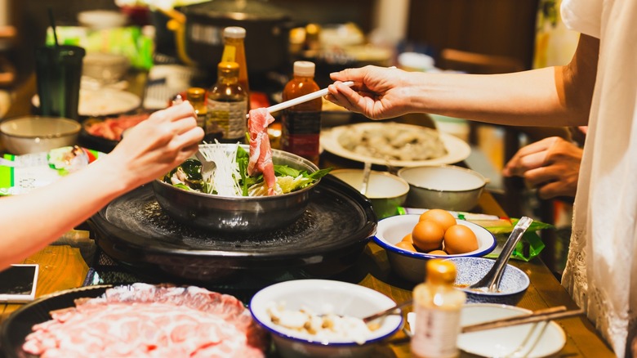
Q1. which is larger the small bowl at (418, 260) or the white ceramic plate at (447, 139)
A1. white ceramic plate

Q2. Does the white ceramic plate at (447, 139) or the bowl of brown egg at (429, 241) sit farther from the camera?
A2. white ceramic plate

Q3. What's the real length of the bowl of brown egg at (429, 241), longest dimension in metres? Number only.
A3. 0.16

